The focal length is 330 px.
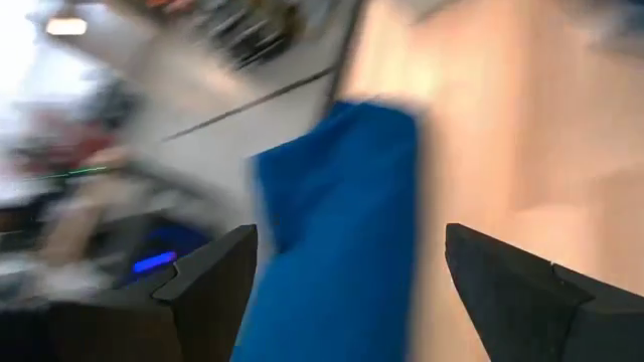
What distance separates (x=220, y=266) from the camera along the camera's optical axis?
0.252 ft

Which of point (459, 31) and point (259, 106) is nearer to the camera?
point (459, 31)

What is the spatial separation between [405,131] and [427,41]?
6.79 inches

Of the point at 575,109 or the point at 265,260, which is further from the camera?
the point at 265,260

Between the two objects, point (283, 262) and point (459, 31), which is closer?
point (283, 262)

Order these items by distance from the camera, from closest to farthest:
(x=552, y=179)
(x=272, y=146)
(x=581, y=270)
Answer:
(x=581, y=270), (x=552, y=179), (x=272, y=146)

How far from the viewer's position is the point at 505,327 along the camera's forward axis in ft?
0.25

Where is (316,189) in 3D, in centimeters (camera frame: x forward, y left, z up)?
(34.7, 0.9, -0.6)

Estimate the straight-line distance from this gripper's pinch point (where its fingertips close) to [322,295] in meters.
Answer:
0.19

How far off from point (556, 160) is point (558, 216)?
1.98 inches

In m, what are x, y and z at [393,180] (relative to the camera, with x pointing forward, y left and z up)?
(0.311, -0.066, 0.003)

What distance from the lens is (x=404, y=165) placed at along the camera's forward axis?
32.0cm

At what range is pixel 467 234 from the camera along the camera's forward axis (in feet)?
0.31

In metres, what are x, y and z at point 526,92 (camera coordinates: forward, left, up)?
(0.306, -0.192, 0.087)

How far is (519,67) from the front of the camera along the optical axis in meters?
0.32

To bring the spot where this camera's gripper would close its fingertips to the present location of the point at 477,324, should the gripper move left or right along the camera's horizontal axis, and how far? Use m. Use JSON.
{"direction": "right", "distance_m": 0.032}

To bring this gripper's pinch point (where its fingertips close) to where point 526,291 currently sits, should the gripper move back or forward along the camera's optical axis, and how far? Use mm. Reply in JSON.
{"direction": "back", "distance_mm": 40}

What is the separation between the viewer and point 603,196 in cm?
22.6

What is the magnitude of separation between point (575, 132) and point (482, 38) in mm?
168

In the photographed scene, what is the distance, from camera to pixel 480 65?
0.36 meters

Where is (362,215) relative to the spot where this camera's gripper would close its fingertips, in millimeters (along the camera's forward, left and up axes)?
(192, -25, -10)

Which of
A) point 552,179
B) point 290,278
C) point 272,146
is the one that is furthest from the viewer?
point 272,146

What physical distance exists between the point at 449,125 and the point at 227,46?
9.981ft

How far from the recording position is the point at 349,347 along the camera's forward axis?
0.848 ft

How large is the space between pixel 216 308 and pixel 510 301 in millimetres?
68

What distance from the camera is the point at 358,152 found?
33.5 centimetres

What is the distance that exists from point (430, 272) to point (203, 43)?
333.5 cm
